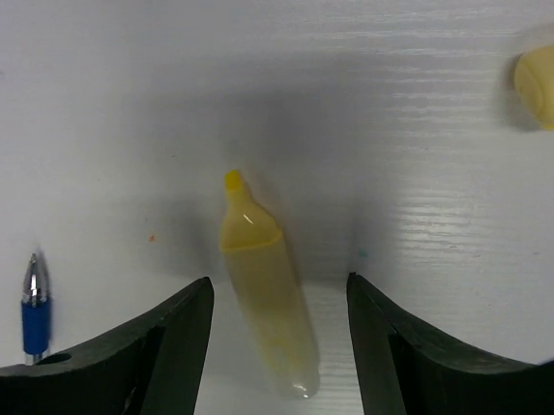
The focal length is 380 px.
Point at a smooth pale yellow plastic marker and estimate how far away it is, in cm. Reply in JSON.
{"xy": [253, 247], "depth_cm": 13.4}
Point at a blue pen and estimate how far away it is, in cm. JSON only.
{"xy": [36, 292], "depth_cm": 16.2}
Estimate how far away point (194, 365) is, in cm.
12.0
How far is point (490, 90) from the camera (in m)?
0.114
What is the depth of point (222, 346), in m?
0.174
